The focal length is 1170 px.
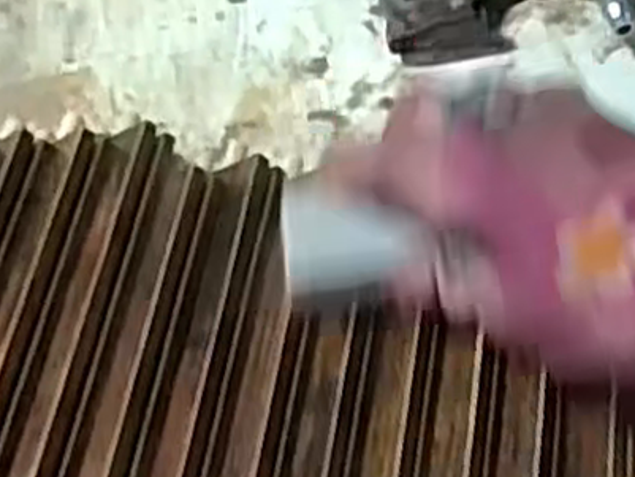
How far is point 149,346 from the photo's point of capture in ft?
1.312

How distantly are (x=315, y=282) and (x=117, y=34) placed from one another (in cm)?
19.9

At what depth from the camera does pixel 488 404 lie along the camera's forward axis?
381 mm

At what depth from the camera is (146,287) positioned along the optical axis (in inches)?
16.22

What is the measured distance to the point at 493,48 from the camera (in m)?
0.521

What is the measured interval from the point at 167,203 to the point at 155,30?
13.1 cm

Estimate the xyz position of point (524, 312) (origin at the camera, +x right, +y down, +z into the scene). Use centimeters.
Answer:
(5.9, 2.1, 33.1)

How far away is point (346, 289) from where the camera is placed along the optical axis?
384 mm

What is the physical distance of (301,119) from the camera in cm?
50.6

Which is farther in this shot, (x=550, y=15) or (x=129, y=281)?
(x=550, y=15)

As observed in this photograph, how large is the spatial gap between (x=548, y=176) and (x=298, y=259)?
0.096 metres

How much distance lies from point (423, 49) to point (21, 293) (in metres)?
0.203

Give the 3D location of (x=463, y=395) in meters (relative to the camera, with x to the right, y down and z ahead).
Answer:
(0.048, 0.051, 0.383)

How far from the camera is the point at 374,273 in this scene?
38.2 centimetres

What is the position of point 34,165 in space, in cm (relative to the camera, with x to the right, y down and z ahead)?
(-10.2, -2.7, 43.6)

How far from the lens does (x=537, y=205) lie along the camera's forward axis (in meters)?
0.322

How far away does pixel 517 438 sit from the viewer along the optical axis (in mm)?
381

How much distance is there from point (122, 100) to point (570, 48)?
20.0 cm

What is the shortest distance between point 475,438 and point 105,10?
27.1 cm
